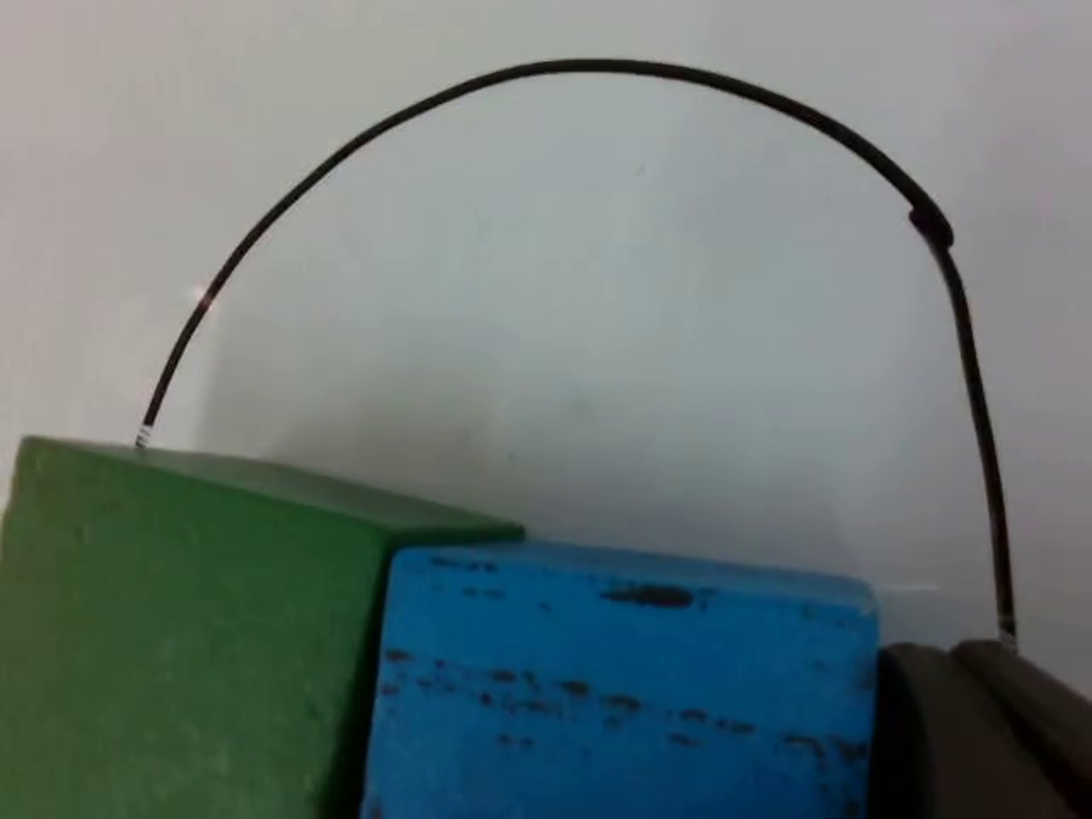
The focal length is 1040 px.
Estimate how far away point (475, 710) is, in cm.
11.4
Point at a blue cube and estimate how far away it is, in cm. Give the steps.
Pixel: (615, 685)
Endpoints: (376, 680), (876, 680)
Span in pixels = 876 - 376 = 500 px
Actual span ≈ 5.4 cm
Depth = focal length × actual span / span in pixels = 1040 × 5.4 / 500 = 11.2 cm
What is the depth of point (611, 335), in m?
0.17
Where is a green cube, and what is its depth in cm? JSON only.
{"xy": [173, 633], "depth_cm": 12.8}
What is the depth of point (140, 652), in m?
0.13
